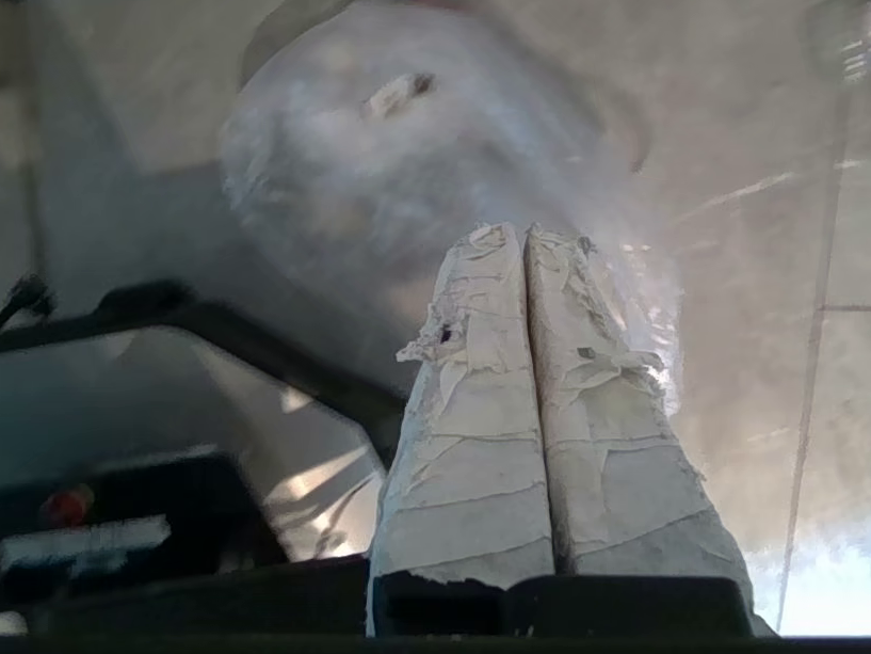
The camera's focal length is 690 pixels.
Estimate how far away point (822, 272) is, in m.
0.71
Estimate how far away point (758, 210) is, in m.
0.70
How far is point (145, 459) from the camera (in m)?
0.50
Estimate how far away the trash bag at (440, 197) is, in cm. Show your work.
Actual size: about 44.2 cm
Opposite edges: (225, 179), (655, 215)
Size in pixels = sqrt((655 - 225)^2 + (215 - 179)^2) = 432 px
Distance = focal length * actual size / size in pixels = 690 * 44.2 / 432 = 70.6 cm
